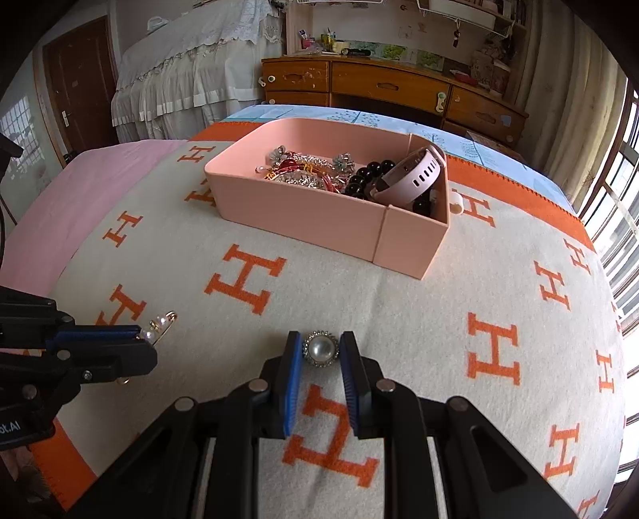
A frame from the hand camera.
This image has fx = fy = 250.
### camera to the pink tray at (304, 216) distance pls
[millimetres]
Somewhere near 154mm.

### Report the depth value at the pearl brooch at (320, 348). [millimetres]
Looks like 122mm.

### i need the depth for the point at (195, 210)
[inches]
Around 7.9in.

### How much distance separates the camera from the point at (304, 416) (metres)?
0.108m.

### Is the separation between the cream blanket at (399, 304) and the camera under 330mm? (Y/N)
Y

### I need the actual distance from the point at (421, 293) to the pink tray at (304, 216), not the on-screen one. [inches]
That's roughly 3.6in.

